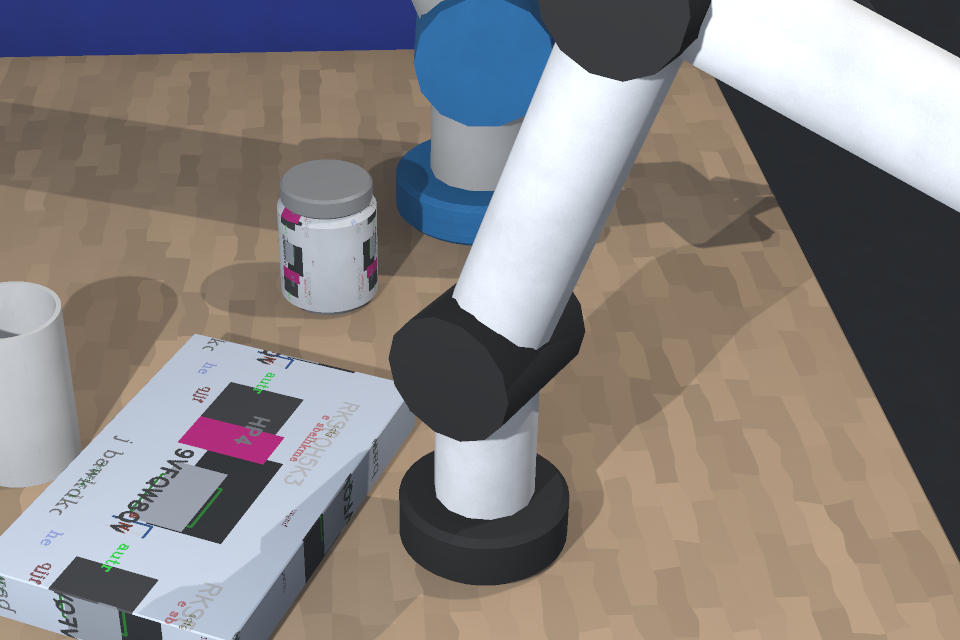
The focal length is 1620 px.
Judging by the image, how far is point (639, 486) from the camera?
3.311ft

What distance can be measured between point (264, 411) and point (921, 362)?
6.410 feet

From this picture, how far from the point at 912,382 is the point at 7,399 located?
201.1cm

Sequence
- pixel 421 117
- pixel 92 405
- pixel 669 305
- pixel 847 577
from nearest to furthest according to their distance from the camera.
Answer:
pixel 847 577 → pixel 92 405 → pixel 669 305 → pixel 421 117

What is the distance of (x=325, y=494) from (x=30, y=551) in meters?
0.17

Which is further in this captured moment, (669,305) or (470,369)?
(669,305)

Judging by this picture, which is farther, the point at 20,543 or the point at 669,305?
the point at 669,305

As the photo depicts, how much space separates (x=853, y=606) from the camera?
92.2 cm

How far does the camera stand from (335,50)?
155.6 centimetres

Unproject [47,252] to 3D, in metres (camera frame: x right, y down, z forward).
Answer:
(-0.328, -0.051, 1.232)

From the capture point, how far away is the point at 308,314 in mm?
1166

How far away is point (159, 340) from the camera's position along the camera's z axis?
113.5 centimetres

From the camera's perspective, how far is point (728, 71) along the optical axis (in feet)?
2.34

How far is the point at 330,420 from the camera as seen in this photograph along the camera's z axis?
1005mm

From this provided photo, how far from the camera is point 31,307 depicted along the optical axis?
999 millimetres

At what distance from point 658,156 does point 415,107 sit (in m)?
0.23

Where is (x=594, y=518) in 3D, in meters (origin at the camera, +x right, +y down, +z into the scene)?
(0.069, 0.120, 0.983)
